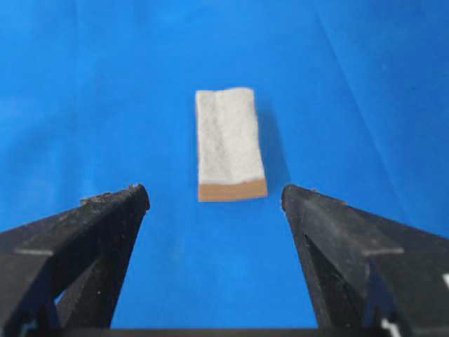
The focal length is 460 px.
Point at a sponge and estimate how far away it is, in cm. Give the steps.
Pixel: (231, 175)
Edge pixels: (197, 147), (258, 142)
Apparent size = √((258 - 197)² + (147 - 142)²) = 61 px
True size ≈ 5.2 cm
Distance = focal length · true size / apparent size = 460 · 5.2 / 61 = 39.2 cm
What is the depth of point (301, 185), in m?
0.395
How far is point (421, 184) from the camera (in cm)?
39.0
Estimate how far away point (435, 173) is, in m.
0.395
